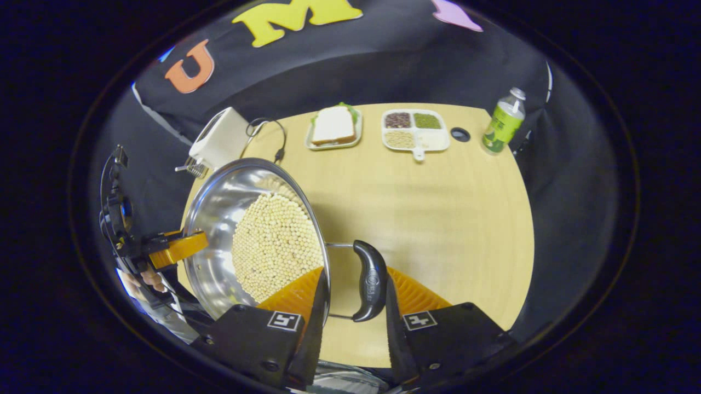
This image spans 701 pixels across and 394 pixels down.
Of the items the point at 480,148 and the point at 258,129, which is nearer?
the point at 480,148

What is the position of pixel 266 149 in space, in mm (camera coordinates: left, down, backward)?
(273, -190, -501)

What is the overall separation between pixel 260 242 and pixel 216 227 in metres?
0.099

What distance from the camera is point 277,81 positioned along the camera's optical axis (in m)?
0.465

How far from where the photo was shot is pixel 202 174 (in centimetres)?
51.1

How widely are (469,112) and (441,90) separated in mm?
197

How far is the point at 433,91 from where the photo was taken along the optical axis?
1.622ft

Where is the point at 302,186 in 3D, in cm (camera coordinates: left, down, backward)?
(11.6, -4.0, -41.0)

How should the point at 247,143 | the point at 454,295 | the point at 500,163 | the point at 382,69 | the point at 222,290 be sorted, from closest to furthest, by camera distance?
the point at 222,290
the point at 454,295
the point at 500,163
the point at 382,69
the point at 247,143

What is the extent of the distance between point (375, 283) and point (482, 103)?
85.7cm

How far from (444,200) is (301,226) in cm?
26.9

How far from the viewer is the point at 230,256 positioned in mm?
221

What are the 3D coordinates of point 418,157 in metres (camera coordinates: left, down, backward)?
(-0.140, -0.102, -0.340)

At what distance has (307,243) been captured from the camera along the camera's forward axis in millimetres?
190

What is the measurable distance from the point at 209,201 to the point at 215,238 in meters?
0.072

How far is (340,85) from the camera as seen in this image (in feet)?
1.644

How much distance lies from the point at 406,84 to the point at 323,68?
29.8 centimetres

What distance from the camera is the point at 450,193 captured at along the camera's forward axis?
1.031 feet

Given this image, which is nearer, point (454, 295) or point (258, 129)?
point (454, 295)

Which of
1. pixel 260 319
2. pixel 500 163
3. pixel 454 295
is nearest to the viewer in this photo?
pixel 260 319

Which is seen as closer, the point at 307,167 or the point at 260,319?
the point at 260,319

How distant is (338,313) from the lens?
27.1cm

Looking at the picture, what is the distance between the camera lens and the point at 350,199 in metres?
0.367
